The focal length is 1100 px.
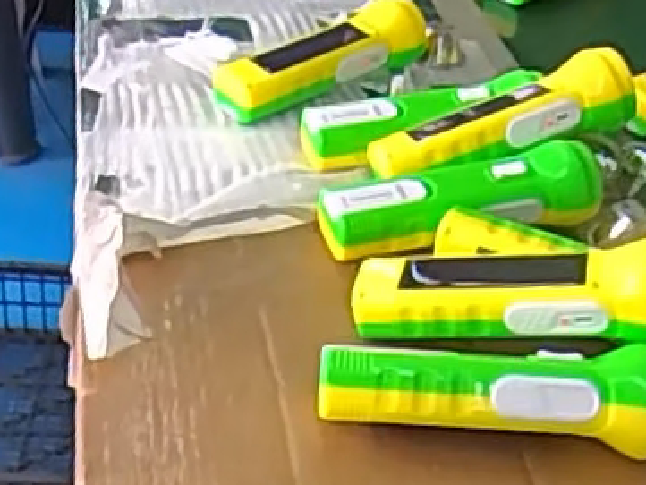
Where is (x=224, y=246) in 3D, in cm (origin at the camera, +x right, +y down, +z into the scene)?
(-5.5, 0.2, 61.4)

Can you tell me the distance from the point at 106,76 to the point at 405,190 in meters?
0.241

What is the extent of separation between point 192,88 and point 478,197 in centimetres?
22.6

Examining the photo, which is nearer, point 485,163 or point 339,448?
point 339,448

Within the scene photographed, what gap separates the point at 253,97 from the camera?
0.697m

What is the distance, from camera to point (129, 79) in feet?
2.356

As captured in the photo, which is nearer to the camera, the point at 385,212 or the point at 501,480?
the point at 501,480

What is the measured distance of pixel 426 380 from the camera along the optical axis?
1.609 ft

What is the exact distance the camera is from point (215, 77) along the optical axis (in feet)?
2.324

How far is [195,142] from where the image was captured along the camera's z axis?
2.272 ft

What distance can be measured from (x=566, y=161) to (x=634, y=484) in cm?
19.9

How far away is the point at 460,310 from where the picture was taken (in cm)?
52.8

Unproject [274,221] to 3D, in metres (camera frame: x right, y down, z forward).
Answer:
(-0.028, -0.012, 0.624)

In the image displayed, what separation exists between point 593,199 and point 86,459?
0.315 metres

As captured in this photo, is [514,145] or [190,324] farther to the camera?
[514,145]

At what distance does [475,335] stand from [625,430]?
8.2 centimetres

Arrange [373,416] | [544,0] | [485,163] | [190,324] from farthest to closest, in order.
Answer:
[544,0] → [485,163] → [190,324] → [373,416]

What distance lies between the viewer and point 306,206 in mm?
632

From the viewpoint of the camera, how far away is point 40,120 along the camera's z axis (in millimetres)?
1775

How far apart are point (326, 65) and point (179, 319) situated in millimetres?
231

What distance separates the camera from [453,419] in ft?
1.609

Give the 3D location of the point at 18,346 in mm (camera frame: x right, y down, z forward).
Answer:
(-429, 146, 1546)

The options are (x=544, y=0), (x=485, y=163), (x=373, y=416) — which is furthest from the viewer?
(x=544, y=0)
